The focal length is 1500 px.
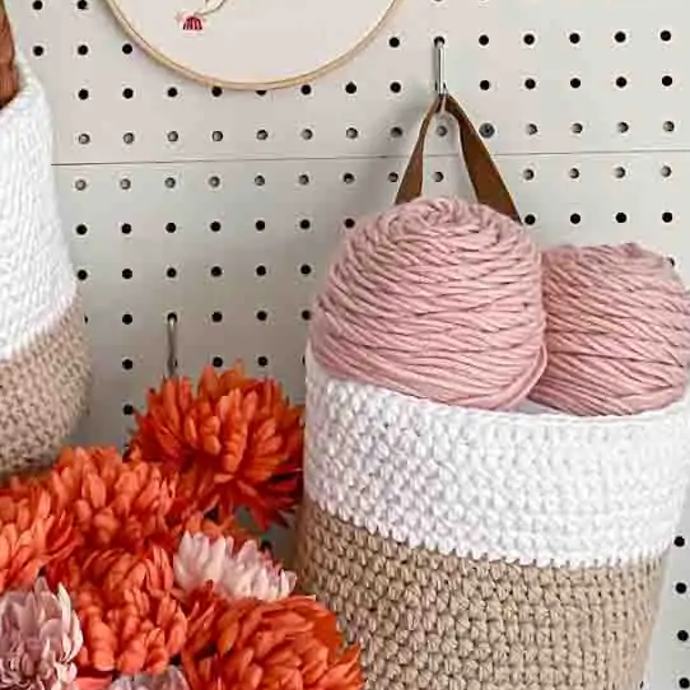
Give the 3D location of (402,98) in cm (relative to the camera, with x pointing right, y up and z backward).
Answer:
(3, 14, -90)

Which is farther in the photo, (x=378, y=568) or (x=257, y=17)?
(x=257, y=17)

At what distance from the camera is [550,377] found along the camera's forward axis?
2.44 ft

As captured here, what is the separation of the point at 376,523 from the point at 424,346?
9cm

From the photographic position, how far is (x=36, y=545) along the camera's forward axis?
0.67 meters

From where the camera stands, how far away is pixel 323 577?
739mm

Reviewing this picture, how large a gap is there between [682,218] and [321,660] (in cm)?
39

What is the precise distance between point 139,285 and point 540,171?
24 cm

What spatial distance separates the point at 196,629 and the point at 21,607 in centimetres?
8

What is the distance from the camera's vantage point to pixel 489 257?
0.72 meters

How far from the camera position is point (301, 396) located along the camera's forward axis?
2.86 feet

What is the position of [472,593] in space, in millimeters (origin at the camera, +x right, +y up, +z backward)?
(60, -118, -711)

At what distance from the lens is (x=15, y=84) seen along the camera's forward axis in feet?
2.52

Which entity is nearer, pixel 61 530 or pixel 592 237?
pixel 61 530

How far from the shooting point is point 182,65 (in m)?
0.88

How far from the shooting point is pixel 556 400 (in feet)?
2.43

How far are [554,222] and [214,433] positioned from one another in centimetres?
26

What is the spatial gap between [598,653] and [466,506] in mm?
101

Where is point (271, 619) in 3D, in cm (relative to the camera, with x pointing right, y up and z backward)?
(-3, -12, -65)

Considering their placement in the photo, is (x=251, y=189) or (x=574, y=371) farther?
(x=251, y=189)

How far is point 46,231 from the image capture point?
779 millimetres
